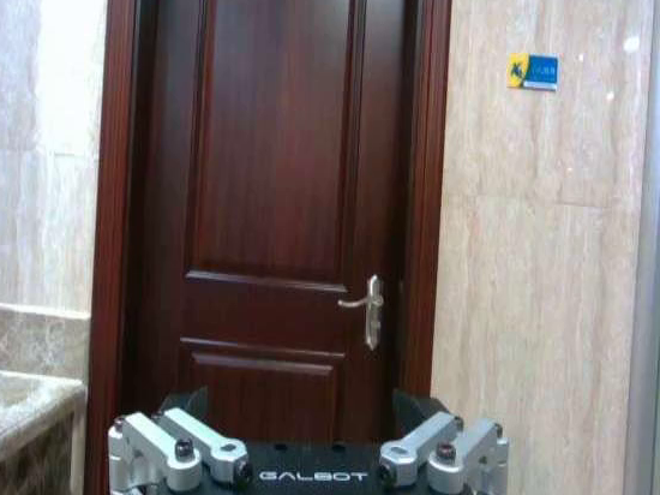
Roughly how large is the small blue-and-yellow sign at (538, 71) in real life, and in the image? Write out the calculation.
Real span ≈ 12.3 cm
Edges: (508, 69), (557, 73)
Apparent span = √((557 - 508)² + (73 - 69)²) = 49 px
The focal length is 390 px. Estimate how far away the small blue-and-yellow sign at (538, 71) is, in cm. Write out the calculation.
Depth = focal length · real span / apparent span = 390 · 12.3 / 49 = 97.9 cm
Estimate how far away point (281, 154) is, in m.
1.03
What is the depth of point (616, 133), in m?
0.95
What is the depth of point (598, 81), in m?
0.95
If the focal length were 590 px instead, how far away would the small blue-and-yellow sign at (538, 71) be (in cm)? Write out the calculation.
Depth = focal length · real span / apparent span = 590 · 12.3 / 49 = 148.1 cm
